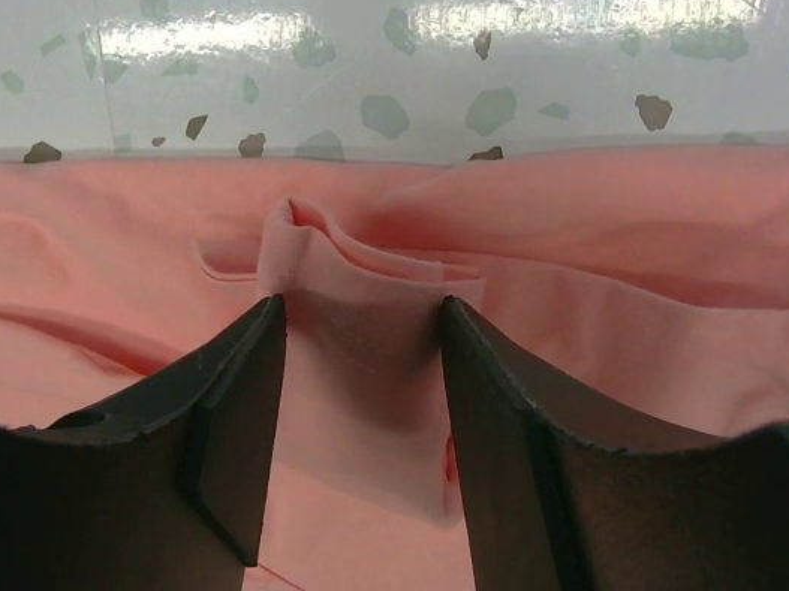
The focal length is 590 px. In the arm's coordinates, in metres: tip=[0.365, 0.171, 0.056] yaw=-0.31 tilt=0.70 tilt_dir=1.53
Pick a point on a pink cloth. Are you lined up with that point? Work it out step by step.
Pink cloth: at (662, 273)
Where the gripper would land if lowered vertically: (361, 311)
Error right in the image ≈ 0.079 m
Error up in the image ≈ 0.004 m
Image right, in the arm's axes = (cos(yaw), sin(yaw)) = (cos(-0.31), sin(-0.31)) = (0.952, -0.305)
Image up, in the arm's axes = (-sin(yaw), cos(yaw)) = (0.305, 0.952)
Move = error right × image right + error up × image up = 0.079 × (0.952, -0.305) + 0.004 × (0.305, 0.952) = (0.076, -0.020) m
New position = tip + move = (0.365, 0.171) + (0.076, -0.020) = (0.441, 0.151) m
Distance to move = √(0.076² + (-0.020)²) = 0.079 m
Lined up (within 0.02 m)? 0.079 ≥ 0.02, so no
